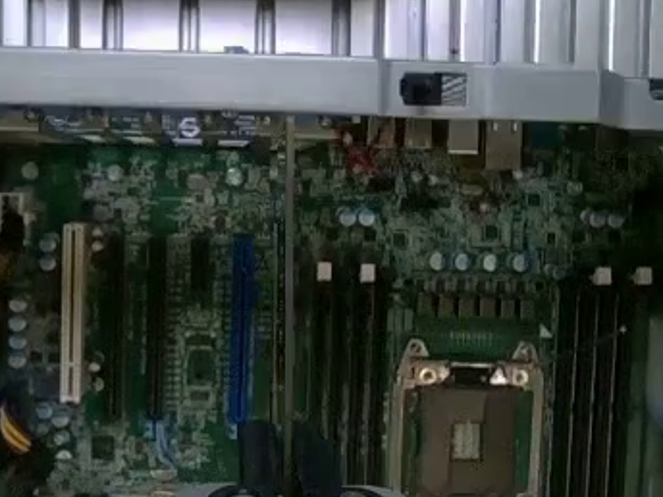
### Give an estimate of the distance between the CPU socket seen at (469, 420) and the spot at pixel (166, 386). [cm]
15.2 cm.

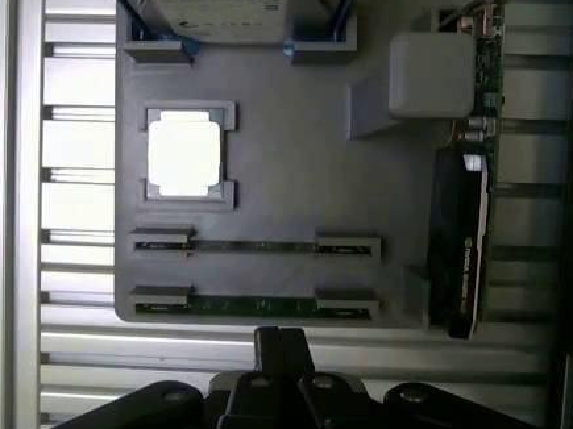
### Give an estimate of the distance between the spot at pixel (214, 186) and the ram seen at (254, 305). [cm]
7.7 cm.

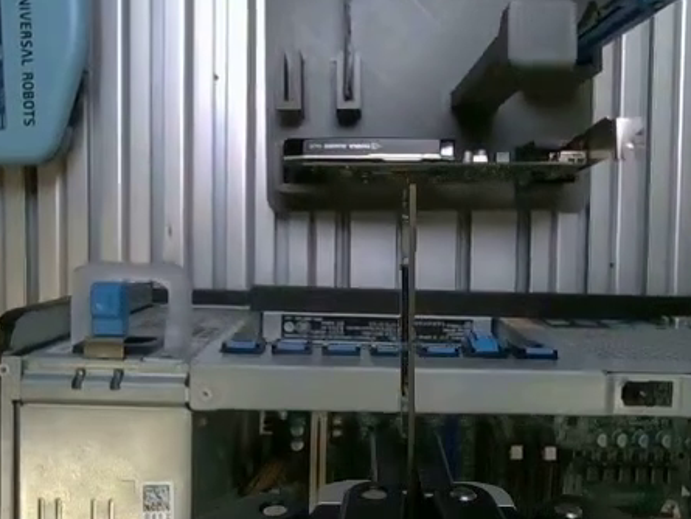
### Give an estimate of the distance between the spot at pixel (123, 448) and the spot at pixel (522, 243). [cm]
27.2 cm.

